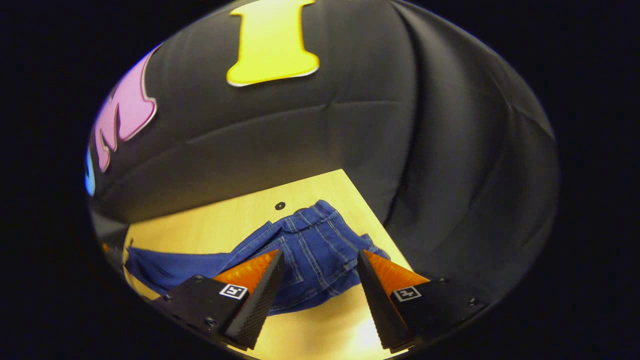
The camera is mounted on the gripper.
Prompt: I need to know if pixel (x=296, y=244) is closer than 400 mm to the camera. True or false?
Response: true

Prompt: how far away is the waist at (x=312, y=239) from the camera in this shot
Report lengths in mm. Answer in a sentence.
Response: The z-distance from the camera to the waist at (x=312, y=239) is 239 mm.

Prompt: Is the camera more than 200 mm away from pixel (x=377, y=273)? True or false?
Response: false

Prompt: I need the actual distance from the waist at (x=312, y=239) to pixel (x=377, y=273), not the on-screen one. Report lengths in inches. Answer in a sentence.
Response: As the crow flies, the waist at (x=312, y=239) to pixel (x=377, y=273) is 6.1 in.

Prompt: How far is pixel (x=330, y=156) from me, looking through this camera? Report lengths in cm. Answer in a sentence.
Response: Measured from the camera, pixel (x=330, y=156) is 41.6 cm away.

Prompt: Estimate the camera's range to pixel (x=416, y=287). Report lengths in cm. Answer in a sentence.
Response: In this image, the depth of pixel (x=416, y=287) is roughly 6.1 cm.

